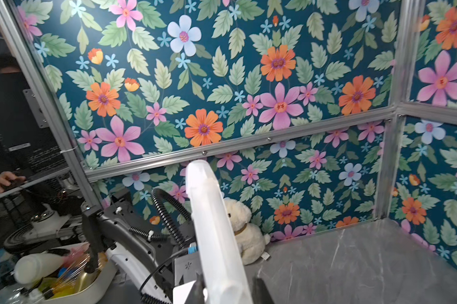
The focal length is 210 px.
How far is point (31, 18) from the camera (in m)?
0.504
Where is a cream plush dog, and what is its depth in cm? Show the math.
Pixel: (252, 242)
Edge pixels: (242, 203), (258, 257)
Apparent size = √((258 − 242)² + (257 − 203)²) = 56 px
Physical size ≈ 18.7 cm
Depth = focal length × physical size ÷ apparent size = 210 × 18.7 ÷ 56 = 70.1 cm
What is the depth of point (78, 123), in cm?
59.9
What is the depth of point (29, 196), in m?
1.071
